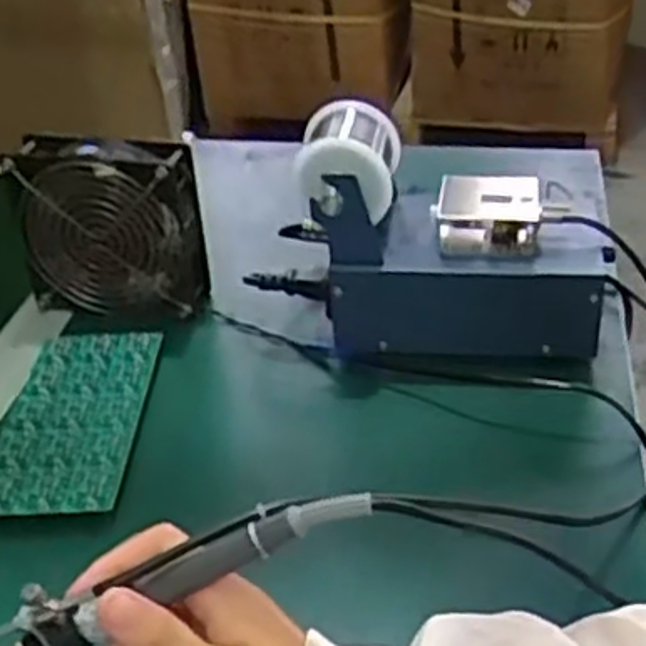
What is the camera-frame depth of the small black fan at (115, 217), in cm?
70.2
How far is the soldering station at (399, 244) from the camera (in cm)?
68.5
